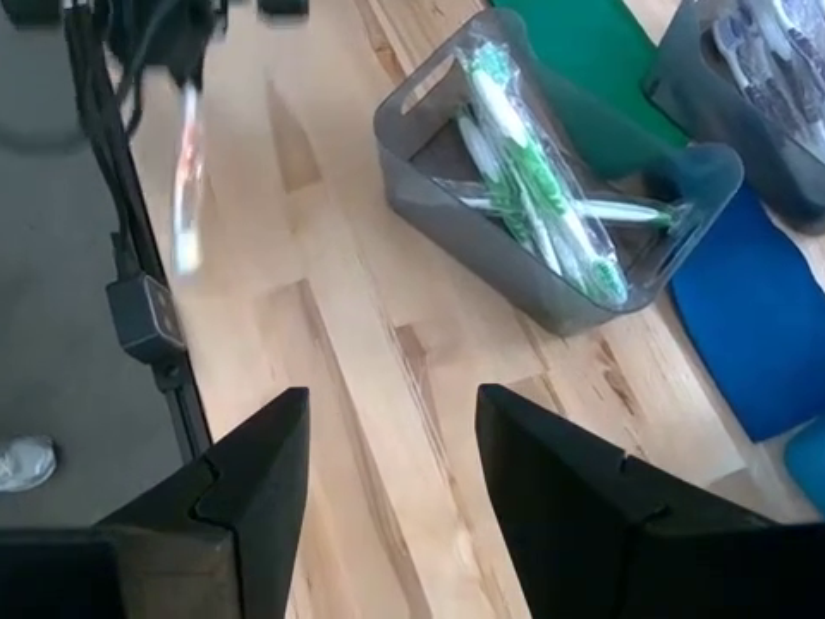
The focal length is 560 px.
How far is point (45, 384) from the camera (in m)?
1.217
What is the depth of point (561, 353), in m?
0.379
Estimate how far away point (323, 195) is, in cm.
42.2
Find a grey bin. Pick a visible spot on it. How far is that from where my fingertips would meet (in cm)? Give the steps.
Where the fingertips would meet: at (403, 404), depth ≈ 10.9 cm
Grey bin: at (691, 174), depth ≈ 36.2 cm
Forward = object depth − fingertip depth = 36.2 − 10.9 = 25.3 cm
Right of the fingertips ≈ 21.3 cm
Down from the fingertips ≈ -10.6 cm
Total distance = √(forward² + right² + down²) = √(25.3² + 21.3² + (-10.6)²) = 34.7 cm
